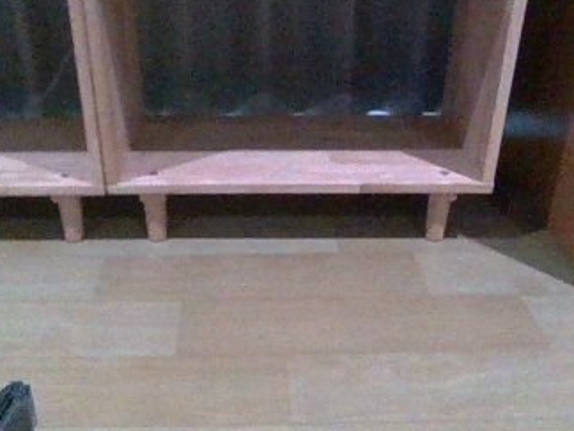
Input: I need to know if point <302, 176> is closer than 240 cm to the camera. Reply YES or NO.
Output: YES
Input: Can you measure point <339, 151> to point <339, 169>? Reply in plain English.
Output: About 6.2 cm.
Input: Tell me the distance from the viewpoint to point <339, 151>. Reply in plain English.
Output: About 123.0 cm from the camera.
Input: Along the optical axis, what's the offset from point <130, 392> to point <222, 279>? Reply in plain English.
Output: 21.5 cm farther.
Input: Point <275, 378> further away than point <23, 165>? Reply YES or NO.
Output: NO
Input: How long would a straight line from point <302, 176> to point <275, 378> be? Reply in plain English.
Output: ~37.7 cm
